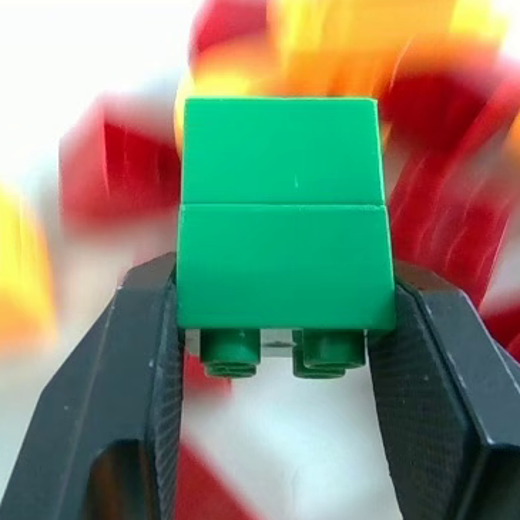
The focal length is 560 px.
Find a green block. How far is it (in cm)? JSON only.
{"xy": [255, 151], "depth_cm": 9.1}
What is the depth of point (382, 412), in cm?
8.5
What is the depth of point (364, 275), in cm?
8.1
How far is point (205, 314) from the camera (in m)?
0.081
